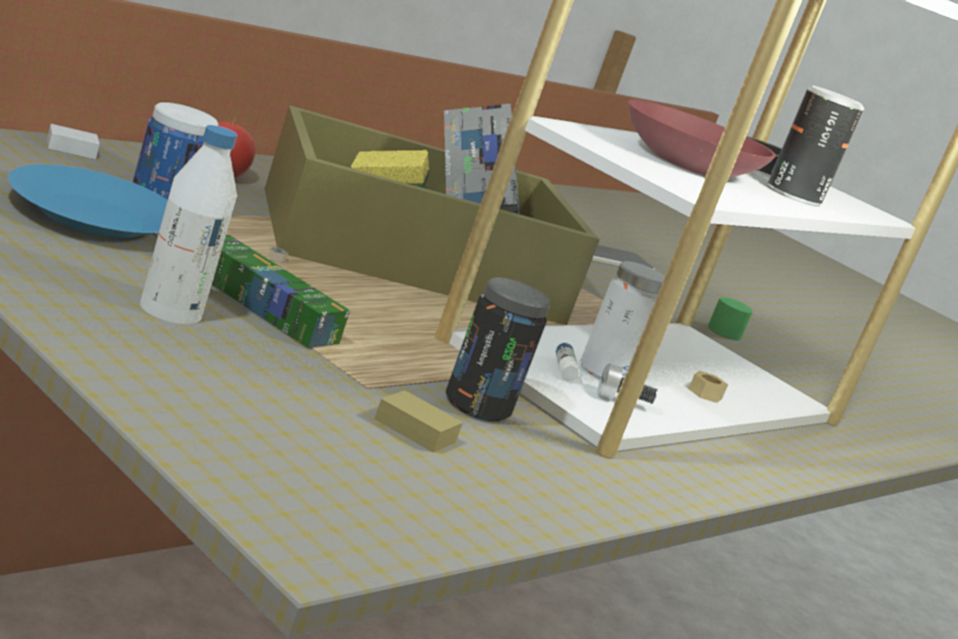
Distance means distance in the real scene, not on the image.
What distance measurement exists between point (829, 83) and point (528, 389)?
8.939 ft

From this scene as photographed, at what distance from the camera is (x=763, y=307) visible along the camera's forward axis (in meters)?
2.176

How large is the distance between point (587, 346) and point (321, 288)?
0.310 metres

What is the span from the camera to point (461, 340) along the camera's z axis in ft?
4.933

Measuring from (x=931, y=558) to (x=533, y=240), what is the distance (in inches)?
91.09

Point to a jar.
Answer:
(498,349)

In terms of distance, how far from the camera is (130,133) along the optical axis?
193.9 cm

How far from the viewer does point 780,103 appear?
5.777ft

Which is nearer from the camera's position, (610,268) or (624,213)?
(610,268)

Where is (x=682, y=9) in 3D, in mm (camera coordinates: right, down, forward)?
(584, -891, 3891)

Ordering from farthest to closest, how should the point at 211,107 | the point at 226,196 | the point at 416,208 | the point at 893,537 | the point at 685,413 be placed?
the point at 893,537, the point at 211,107, the point at 416,208, the point at 685,413, the point at 226,196

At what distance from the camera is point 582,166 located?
8.843 feet

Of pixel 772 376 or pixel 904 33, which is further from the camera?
pixel 904 33

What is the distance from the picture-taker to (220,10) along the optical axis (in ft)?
13.500

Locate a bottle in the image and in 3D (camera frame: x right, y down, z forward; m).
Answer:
[193,232], at (-0.271, -0.083, 1.282)

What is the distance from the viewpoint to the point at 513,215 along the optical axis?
1.655m

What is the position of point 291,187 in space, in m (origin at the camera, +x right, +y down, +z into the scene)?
(-0.225, -0.159, 1.625)

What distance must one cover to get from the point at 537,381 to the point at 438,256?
0.884 feet

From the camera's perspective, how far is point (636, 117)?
145.9 centimetres
